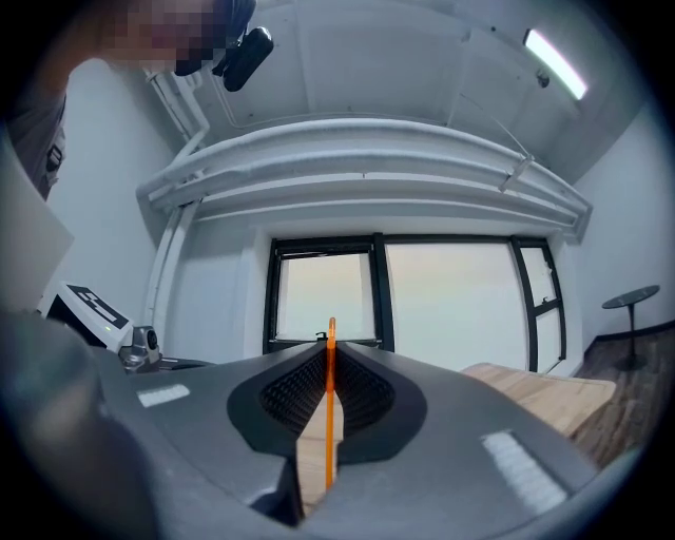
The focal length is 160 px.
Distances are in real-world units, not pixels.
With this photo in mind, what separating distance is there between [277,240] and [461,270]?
1.64 metres

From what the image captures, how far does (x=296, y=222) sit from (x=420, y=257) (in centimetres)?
103.9

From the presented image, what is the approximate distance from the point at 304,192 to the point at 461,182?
47.97 inches

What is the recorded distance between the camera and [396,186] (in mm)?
1065

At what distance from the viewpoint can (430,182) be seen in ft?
3.32

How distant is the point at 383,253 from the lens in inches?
47.73

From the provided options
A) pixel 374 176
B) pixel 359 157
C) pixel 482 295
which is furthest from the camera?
pixel 482 295

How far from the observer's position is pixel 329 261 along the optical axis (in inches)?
50.97

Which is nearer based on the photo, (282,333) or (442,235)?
(282,333)

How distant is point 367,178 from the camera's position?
1.01 meters

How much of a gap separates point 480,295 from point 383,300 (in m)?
0.94

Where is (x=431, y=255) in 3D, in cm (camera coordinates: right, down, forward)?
(81.9, -10.4, 127.3)

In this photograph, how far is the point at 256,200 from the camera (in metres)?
1.15

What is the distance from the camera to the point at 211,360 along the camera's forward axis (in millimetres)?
787

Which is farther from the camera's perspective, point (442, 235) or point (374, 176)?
point (442, 235)

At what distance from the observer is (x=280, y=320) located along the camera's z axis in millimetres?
1160

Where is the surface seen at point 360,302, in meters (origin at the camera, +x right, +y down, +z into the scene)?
(0.169, 0.261, 1.185)
